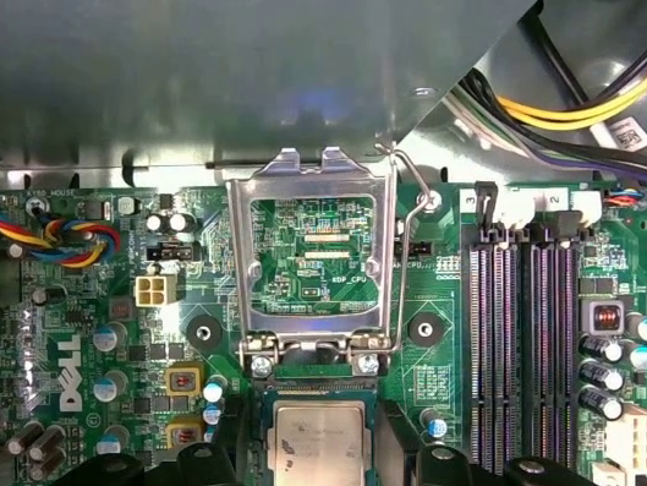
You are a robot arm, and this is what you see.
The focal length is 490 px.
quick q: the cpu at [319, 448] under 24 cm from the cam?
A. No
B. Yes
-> B
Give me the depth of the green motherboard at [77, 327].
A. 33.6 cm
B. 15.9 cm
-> B
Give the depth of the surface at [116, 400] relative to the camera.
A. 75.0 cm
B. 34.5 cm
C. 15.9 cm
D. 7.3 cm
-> C
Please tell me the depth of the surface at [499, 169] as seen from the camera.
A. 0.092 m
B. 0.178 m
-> B
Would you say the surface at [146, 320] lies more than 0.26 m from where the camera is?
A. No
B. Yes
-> A
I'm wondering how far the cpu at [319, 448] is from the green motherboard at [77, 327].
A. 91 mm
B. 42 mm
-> A
